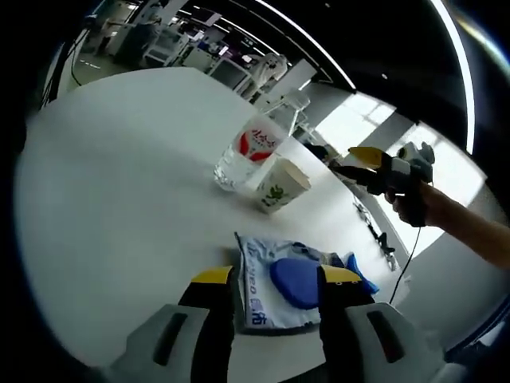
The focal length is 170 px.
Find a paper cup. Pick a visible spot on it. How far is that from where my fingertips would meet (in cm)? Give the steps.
Where the fingertips would meet: pixel (268, 261), depth: about 12.4 cm
Paper cup: pixel (284, 183), depth: about 25.0 cm
Ahead = object depth - fingertip depth = 25.0 - 12.4 = 12.6 cm
Right of the fingertips: about 2.1 cm
Down from the fingertips: about -7.1 cm
Straight-line distance = sqrt(ahead^2 + right^2 + down^2) = sqrt(12.6^2 + 2.1^2 + (-7.1)^2) = 14.6 cm
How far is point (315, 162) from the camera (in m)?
1.061
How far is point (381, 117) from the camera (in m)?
2.764
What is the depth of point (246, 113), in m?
0.689
